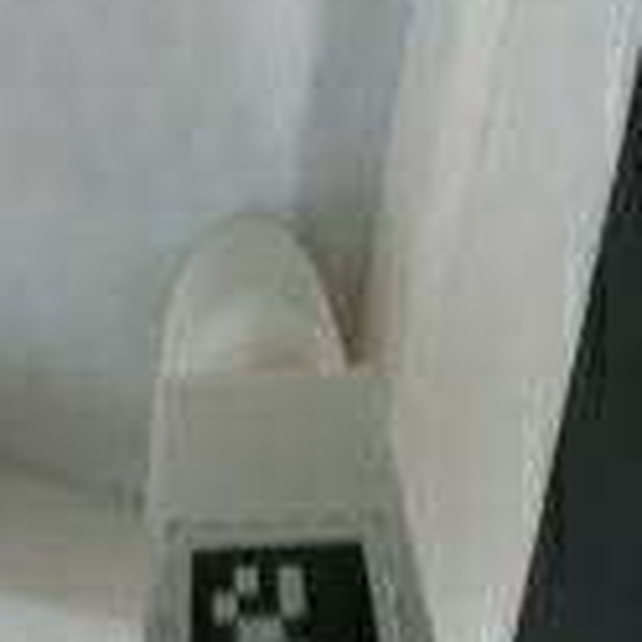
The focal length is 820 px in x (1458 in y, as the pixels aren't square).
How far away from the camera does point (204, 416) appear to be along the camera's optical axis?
3.67 inches

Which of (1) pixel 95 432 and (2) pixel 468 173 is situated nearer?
(2) pixel 468 173

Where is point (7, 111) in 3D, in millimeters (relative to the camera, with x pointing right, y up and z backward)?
(-54, 20, -138)

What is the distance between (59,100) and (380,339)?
0.197ft

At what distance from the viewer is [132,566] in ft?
0.46

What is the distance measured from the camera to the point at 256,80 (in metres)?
0.14

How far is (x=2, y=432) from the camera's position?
148 millimetres

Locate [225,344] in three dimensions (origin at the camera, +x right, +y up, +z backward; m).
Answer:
(-0.015, -0.002, -0.125)

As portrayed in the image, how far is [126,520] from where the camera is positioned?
0.15 m

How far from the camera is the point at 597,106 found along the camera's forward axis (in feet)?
0.42

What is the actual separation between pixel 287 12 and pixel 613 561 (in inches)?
3.68

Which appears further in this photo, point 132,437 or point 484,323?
point 132,437

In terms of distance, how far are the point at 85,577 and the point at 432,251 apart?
0.213ft

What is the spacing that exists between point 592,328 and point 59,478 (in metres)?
0.10

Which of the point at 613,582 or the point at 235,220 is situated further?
the point at 613,582

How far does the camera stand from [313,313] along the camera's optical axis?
130 millimetres

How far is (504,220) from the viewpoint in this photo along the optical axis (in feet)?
0.42

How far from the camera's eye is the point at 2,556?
0.433 ft

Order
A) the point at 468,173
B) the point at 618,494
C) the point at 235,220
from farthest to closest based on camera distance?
the point at 618,494
the point at 235,220
the point at 468,173

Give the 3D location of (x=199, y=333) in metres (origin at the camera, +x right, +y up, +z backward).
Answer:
(-0.019, -0.001, -0.127)

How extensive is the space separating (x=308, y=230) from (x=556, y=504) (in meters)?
0.06

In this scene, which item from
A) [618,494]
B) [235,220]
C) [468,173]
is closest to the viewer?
[468,173]

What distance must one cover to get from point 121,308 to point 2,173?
0.081ft
